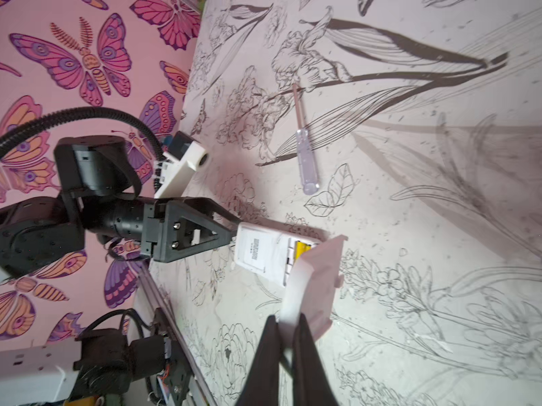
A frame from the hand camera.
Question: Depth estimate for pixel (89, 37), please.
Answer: The depth of pixel (89, 37) is 54.8 cm.

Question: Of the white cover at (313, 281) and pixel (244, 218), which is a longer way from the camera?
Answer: Out of the white cover at (313, 281) and pixel (244, 218), the one further from the camera is pixel (244, 218).

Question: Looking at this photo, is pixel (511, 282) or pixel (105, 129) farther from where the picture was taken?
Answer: Depth comparison of pixel (511, 282) and pixel (105, 129): the farther is pixel (105, 129).

